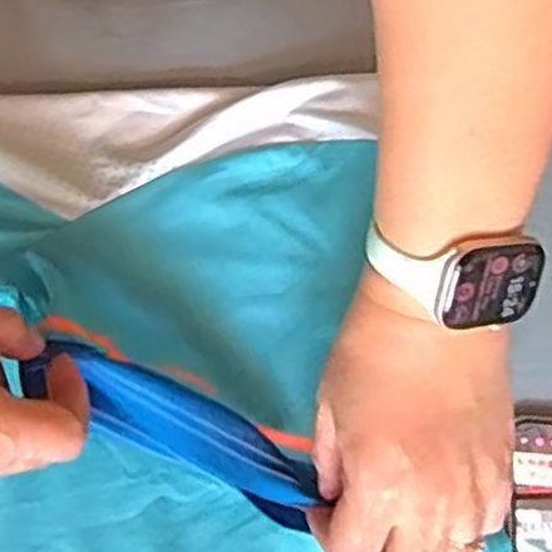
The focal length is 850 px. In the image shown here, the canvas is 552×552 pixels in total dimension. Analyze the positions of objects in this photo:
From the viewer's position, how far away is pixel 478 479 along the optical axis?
1.244ft

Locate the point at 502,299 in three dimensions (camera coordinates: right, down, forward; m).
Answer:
(0.089, 0.007, 0.350)

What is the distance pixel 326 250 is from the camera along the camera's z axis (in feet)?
1.560

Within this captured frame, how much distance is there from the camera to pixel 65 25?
1.652ft

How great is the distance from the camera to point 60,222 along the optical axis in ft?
1.541

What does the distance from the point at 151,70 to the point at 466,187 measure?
247mm

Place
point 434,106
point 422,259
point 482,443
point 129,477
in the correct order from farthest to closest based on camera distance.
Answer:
1. point 129,477
2. point 482,443
3. point 422,259
4. point 434,106

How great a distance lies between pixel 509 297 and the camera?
35.1 centimetres

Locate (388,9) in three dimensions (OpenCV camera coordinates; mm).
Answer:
(41, -97, 301)

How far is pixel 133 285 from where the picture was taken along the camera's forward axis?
465 mm

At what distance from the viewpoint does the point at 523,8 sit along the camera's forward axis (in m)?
0.278

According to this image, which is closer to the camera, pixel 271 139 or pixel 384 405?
pixel 384 405

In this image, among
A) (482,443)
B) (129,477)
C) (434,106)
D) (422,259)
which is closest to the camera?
(434,106)

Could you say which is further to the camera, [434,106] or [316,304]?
[316,304]

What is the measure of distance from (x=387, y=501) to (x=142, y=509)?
0.143m

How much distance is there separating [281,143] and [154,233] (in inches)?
3.55

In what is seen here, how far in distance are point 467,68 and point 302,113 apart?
0.658ft

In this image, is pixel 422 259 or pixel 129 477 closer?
pixel 422 259

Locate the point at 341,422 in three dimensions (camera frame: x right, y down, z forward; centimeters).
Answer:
(2.7, 6.0, 37.4)

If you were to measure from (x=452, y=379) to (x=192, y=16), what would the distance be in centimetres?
28.9

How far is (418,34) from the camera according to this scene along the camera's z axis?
294 mm

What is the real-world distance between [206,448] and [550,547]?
0.175 meters

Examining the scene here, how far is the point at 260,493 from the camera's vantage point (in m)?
0.431
